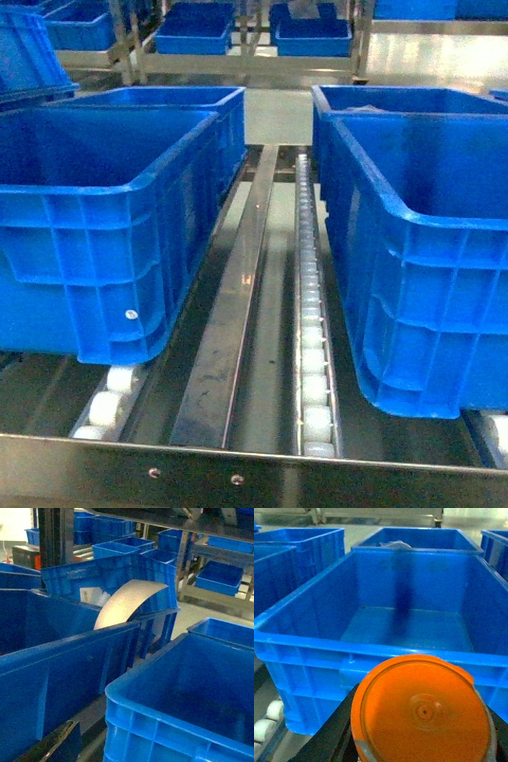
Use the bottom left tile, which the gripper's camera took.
- Could you tell me how far to the left or right the tilted crate at 31,677 is from the fingers in cm? Answer in a sentence.
- The side-to-side move that centers the gripper on the tilted crate at 31,677 is 18.3 centimeters to the left.
- How much distance separates the camera from the tilted crate at 31,677 in cm? Answer in a sentence.
- The camera depth at the tilted crate at 31,677 is 34.3 centimeters.
